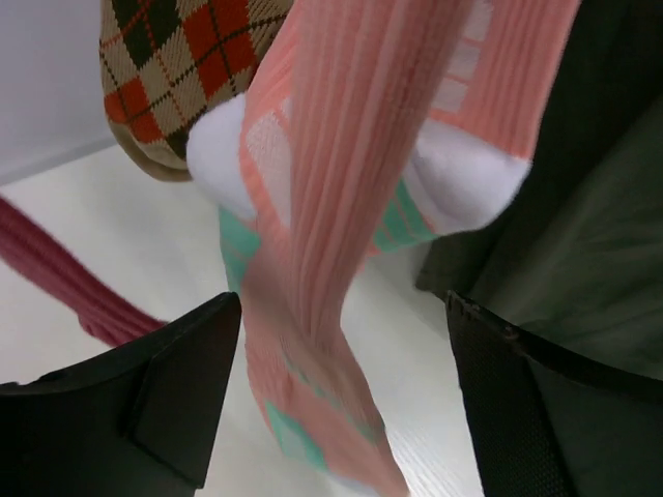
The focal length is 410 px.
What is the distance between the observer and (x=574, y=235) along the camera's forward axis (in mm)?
222

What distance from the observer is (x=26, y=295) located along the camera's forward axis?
0.341 meters

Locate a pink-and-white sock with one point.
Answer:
(342, 155)

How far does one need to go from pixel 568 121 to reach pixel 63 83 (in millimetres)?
447

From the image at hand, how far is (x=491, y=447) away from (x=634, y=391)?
0.051 m

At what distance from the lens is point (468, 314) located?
0.397 feet

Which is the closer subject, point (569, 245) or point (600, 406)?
point (600, 406)

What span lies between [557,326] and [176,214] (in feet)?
1.163

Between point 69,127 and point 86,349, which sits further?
point 69,127

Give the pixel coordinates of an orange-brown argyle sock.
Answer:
(176,62)

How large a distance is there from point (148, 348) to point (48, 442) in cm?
3.6

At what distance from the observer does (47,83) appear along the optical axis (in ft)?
1.276

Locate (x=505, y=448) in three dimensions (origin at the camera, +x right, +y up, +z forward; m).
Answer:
(0.039, -0.047, 0.094)

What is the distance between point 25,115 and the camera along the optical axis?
0.398 m

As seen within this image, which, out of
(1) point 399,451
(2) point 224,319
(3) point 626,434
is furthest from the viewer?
(1) point 399,451

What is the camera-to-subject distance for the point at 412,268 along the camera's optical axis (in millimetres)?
393

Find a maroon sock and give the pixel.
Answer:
[62,280]

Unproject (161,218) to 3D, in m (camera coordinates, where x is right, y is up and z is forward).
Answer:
(-0.173, 0.030, 0.396)

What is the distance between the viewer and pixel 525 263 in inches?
10.42

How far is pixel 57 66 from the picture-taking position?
0.385 m
